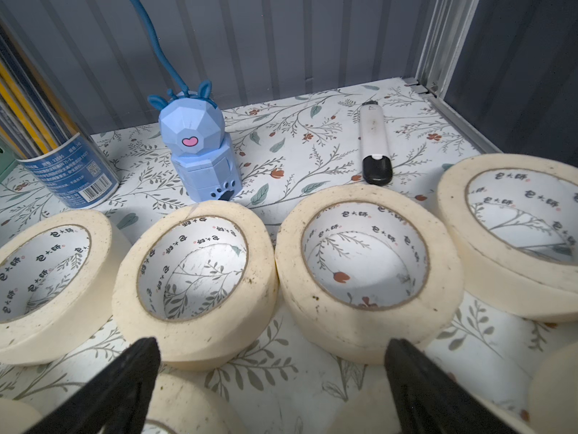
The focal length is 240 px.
Can you tell how far the surface at (532, 291) is from the camera in inches?
6.0 inches
Can you tell if the surface at (184, 237) is closer to the camera than the surface at (89, 123)? True or false?
true
What distance is the surface at (244, 30) from the camera at in inches?
14.5 inches
Note to self: check how much farther the surface at (181, 251) is from the camera than the surface at (513, 362). Use inches.
2.2 inches
